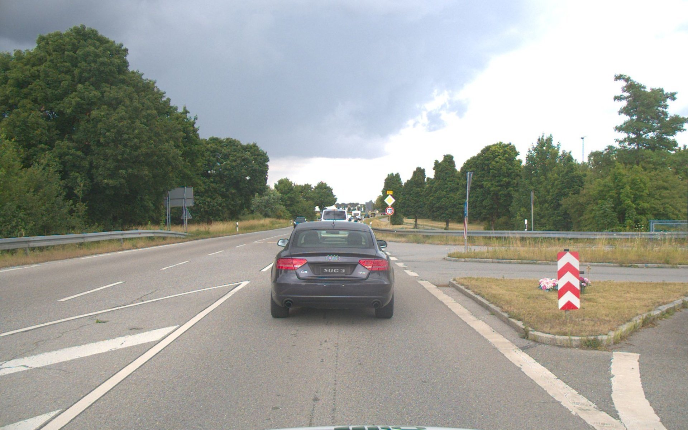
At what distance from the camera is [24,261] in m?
17.0

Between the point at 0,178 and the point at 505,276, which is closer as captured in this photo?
the point at 505,276

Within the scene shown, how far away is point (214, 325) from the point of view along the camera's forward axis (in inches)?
314

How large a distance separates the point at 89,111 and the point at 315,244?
28.2 m

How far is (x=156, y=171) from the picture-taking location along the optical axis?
37.6m

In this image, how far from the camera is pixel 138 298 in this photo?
10533mm

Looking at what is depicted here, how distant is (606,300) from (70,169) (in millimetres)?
28674

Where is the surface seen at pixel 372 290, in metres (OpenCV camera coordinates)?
(0.30, 1.01, 7.73)

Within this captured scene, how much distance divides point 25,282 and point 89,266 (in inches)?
158

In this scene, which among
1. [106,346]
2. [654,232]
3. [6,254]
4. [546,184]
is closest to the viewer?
[106,346]

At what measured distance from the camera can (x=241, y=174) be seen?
6507 cm

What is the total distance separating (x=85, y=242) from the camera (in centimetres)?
2202

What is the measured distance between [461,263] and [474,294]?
28.8 feet

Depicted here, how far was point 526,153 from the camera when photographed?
53496 mm

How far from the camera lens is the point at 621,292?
11.3 meters

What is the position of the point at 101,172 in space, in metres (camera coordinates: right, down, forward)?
(-13.41, -2.00, 31.27)

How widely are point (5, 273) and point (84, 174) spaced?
1817 cm

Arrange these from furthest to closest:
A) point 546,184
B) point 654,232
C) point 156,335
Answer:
point 546,184, point 654,232, point 156,335

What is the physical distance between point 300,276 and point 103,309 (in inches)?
152

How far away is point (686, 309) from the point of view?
9802 mm

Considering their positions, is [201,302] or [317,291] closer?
[317,291]

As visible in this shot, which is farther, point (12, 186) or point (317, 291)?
point (12, 186)

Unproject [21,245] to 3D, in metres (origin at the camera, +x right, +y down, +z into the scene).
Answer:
(-9.90, 0.98, 17.44)
